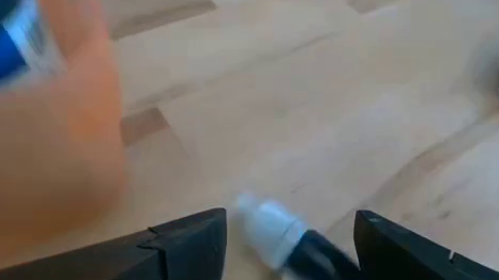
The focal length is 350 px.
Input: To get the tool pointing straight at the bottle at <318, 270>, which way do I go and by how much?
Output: 0.6 cm to the right, 1.2 cm down.
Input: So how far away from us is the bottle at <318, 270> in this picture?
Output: About 10.5 cm.
